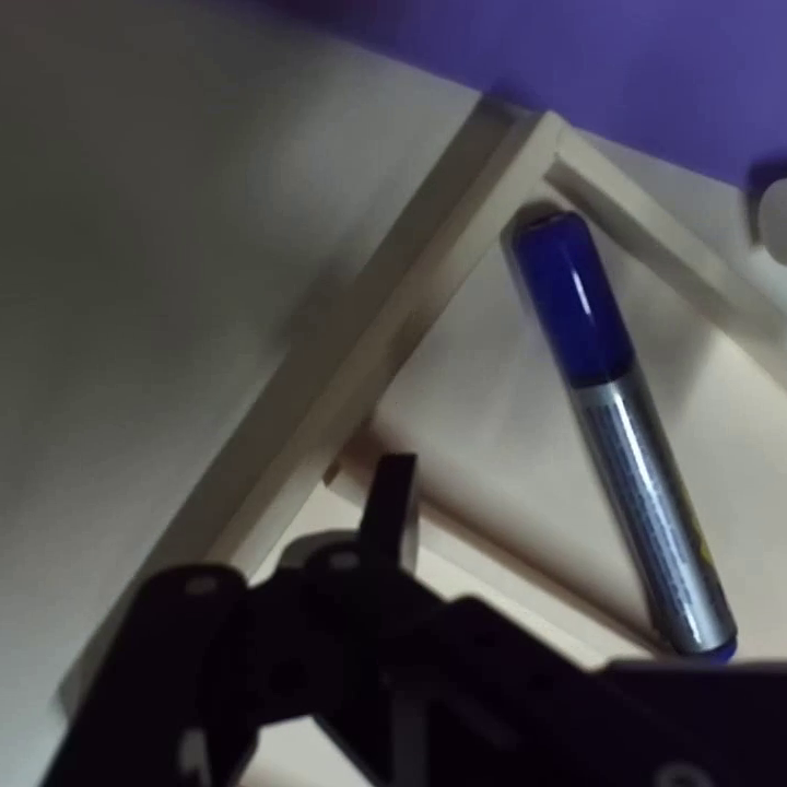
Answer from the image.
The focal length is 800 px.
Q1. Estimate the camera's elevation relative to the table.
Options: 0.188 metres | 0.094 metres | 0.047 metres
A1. 0.188 metres

